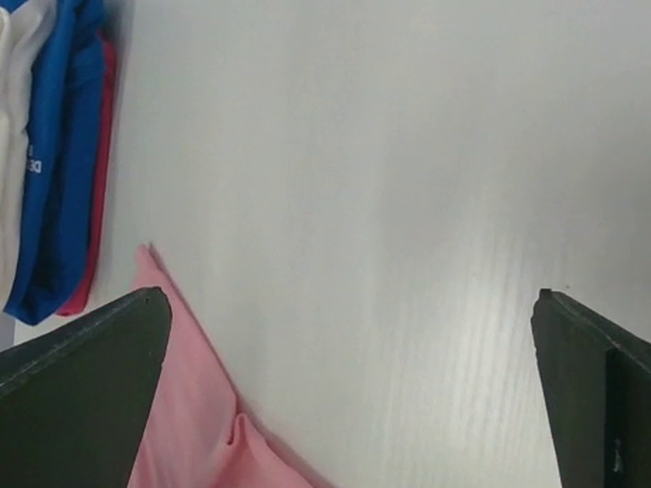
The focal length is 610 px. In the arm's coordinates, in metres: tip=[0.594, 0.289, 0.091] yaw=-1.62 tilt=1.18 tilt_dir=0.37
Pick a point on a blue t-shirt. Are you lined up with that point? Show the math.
Blue t-shirt: at (64, 152)
Spot straight below the gripper: (488, 304)
Offset right in the picture: about -0.313 m
Offset up in the picture: about 0.104 m
Picture right, in the arm's axes = (cos(yaw), sin(yaw)) = (cos(-1.62), sin(-1.62)) = (-0.049, -0.999)
Picture up, in the arm's axes = (-sin(yaw), cos(yaw)) = (0.999, -0.049)
Move = offset right * picture right + offset up * picture up = -0.313 * (-0.049, -0.999) + 0.104 * (0.999, -0.049) = (0.119, 0.308) m
New position = tip + move = (0.594, 0.289) + (0.119, 0.308) = (0.713, 0.597) m
Distance to move = sqrt(0.119^2 + 0.308^2) = 0.330 m
Lined up (within 0.02 m)? 0.330 >= 0.02, so no
